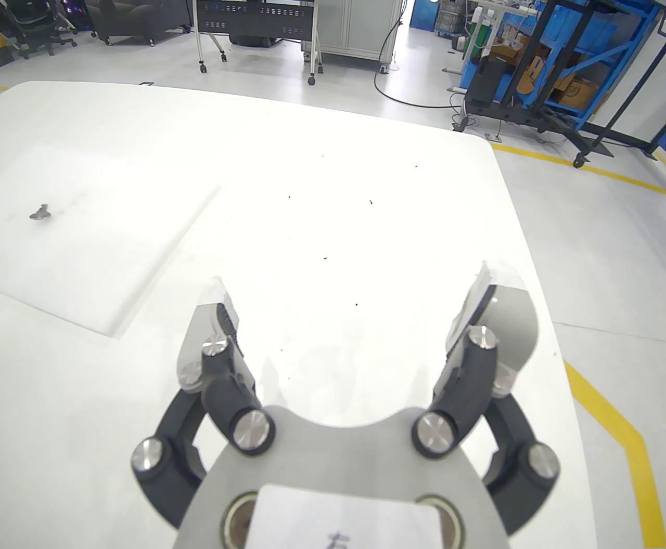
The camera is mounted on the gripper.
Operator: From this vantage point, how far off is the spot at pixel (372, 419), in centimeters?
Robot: 17.6cm
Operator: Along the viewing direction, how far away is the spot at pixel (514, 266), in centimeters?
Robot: 27.2cm
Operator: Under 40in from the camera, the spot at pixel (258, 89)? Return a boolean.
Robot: false
